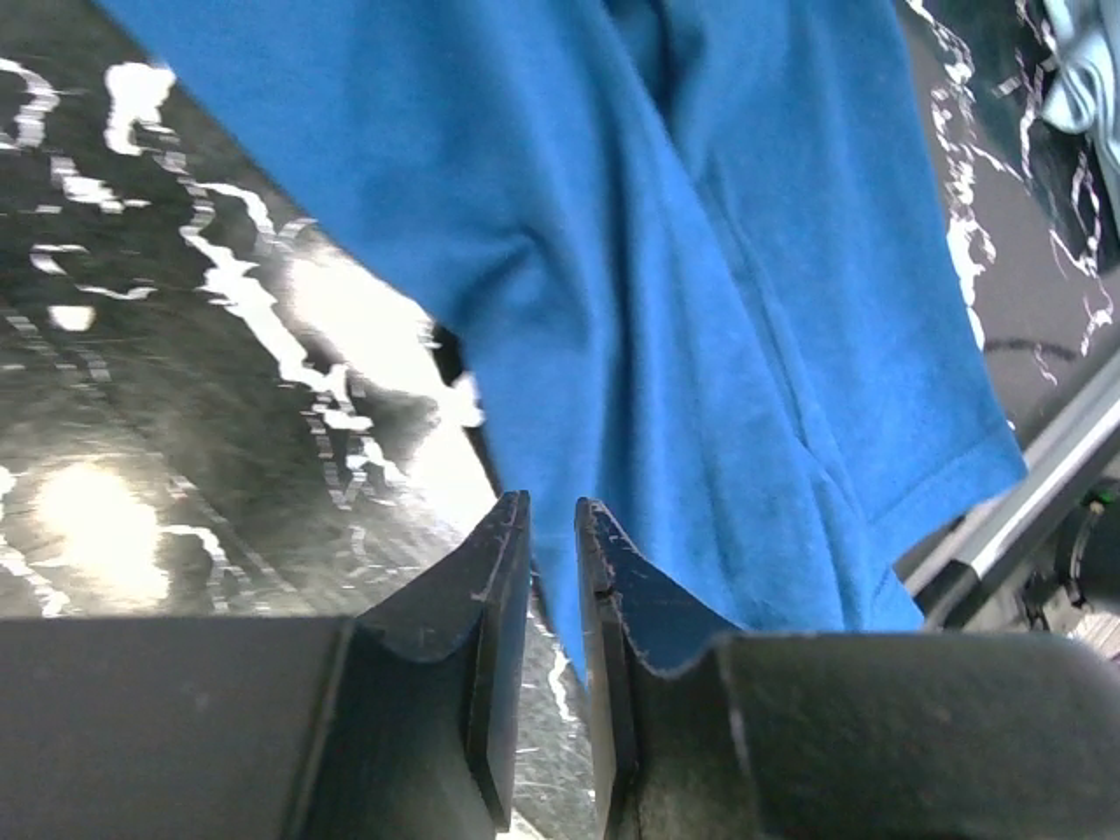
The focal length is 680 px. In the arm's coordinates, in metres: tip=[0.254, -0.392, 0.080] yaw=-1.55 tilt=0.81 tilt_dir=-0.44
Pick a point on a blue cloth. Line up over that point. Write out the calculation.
Blue cloth: at (662, 205)
Where the gripper would land: (463, 457)
Offset right in the image ≈ 0.052 m
Offset up in the image ≈ 0.074 m
Image right, in the arm's axes = (cos(yaw), sin(yaw)) = (cos(-1.55), sin(-1.55)) = (0.021, -1.000)
Image up, in the arm's axes = (-sin(yaw), cos(yaw)) = (1.000, 0.021)
Move = offset right × image right + offset up × image up = 0.052 × (0.021, -1.000) + 0.074 × (1.000, 0.021) = (0.075, -0.050) m
New position = tip + move = (0.254, -0.392) + (0.075, -0.050) = (0.329, -0.442) m
Distance to move = √(0.075² + (-0.050)²) = 0.090 m
Lined up before moving (within 0.02 m)? 0.090 ≥ 0.02, so no
